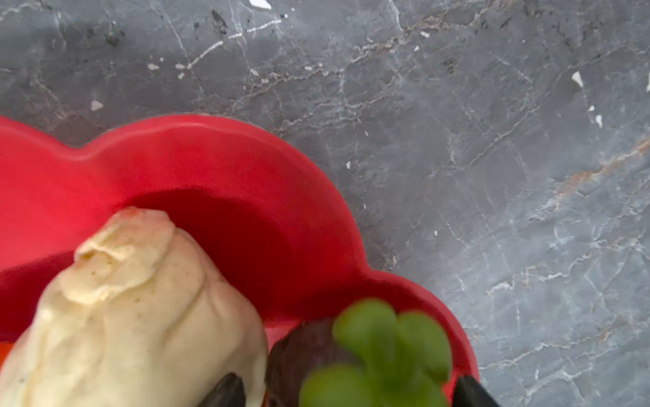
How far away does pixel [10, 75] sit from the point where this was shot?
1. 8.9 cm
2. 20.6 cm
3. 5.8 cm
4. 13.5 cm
4.

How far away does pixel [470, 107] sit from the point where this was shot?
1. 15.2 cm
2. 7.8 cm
1.

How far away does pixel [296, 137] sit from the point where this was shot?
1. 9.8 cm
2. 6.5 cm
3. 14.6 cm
3.

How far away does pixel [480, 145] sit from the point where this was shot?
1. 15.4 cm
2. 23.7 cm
1.

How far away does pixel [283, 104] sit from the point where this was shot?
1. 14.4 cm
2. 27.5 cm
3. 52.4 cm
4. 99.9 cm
1.

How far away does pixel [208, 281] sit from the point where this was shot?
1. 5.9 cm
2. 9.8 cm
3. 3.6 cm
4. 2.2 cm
2.

